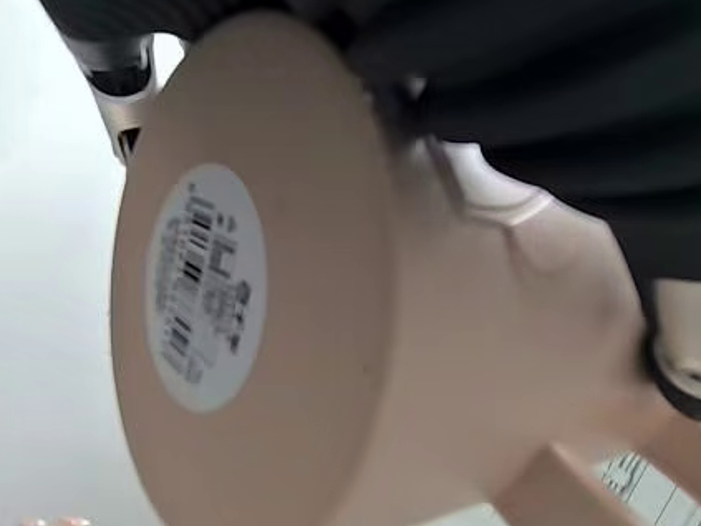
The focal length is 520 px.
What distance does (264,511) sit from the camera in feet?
0.245

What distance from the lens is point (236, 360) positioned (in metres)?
0.078

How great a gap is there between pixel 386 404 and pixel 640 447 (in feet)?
0.266

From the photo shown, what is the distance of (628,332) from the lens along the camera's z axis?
9.4 centimetres

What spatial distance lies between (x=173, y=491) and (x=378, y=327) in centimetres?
5.7

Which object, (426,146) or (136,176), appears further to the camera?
(136,176)

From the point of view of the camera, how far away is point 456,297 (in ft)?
0.229

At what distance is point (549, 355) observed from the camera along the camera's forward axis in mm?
85

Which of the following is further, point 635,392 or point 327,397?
point 635,392

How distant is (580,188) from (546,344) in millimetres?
30

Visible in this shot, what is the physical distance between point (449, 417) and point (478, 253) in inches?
0.93

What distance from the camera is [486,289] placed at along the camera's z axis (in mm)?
74

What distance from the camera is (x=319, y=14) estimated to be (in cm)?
6.7

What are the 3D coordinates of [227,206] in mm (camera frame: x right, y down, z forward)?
(-20, -9, 83)

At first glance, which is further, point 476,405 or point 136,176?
point 136,176

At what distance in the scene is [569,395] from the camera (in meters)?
0.090

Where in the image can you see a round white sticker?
(206, 286)

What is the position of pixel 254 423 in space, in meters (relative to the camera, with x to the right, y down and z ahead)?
(-0.014, 0.024, 0.076)
